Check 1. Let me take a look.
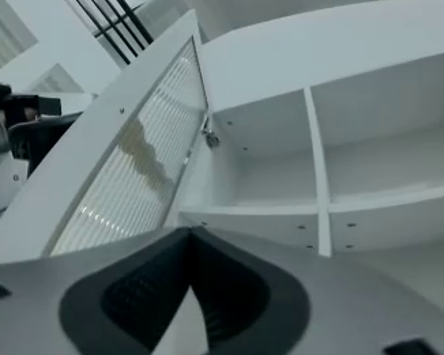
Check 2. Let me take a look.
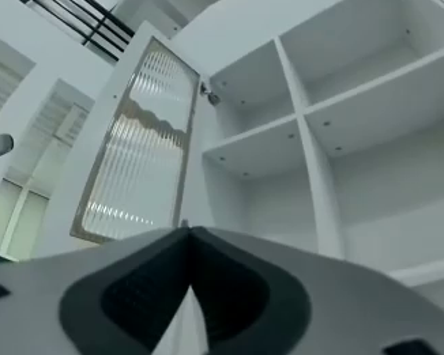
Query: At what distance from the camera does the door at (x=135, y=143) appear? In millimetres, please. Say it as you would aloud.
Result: Three hundred ninety-nine millimetres
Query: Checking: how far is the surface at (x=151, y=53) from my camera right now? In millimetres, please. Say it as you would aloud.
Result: Four hundred seventy-five millimetres
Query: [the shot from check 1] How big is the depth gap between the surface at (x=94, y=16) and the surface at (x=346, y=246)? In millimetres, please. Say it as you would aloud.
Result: One thousand sixteen millimetres
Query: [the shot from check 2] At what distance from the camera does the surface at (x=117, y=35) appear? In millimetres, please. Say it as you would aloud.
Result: One thousand nine hundred eighteen millimetres
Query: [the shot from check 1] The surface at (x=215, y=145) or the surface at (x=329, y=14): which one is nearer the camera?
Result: The surface at (x=215, y=145)
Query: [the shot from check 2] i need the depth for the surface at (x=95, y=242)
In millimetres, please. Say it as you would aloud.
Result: Three hundred two millimetres
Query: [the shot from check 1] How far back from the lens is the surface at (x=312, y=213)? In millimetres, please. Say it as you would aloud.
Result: Three hundred fourteen millimetres
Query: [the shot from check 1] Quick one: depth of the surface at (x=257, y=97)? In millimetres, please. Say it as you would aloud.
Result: Five hundred forty-one millimetres
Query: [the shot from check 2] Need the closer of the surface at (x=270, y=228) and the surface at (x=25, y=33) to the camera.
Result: The surface at (x=270, y=228)
